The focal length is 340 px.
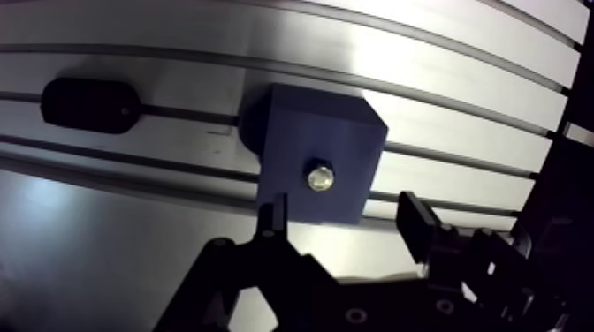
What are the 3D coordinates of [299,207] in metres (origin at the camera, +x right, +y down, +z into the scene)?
(0.010, 0.025, 0.228)

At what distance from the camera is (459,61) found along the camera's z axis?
0.248 m

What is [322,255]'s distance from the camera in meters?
0.327

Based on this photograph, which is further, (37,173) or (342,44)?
(37,173)

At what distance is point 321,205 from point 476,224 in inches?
8.39

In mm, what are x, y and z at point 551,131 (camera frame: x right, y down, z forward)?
(290, -42, 283)

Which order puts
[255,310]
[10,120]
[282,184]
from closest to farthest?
[282,184], [10,120], [255,310]

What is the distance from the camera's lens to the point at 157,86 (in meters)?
0.260

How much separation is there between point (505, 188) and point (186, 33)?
0.341 m

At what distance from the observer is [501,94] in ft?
0.850

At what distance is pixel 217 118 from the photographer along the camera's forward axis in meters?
0.280

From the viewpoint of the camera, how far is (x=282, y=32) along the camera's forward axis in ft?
0.792

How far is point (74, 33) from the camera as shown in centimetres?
23.4

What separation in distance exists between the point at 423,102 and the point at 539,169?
0.567ft

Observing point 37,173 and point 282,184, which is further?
point 37,173

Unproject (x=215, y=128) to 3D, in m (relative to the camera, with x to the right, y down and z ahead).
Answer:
(-0.057, -0.034, 0.278)

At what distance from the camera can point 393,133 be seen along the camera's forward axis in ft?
0.914

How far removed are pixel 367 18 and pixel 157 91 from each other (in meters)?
0.179

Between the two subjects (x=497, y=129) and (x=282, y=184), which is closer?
(x=282, y=184)

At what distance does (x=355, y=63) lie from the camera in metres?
0.251

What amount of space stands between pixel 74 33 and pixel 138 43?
0.214 feet

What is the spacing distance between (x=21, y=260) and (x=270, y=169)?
15.37 inches

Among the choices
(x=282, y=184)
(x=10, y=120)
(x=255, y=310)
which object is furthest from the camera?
(x=255, y=310)
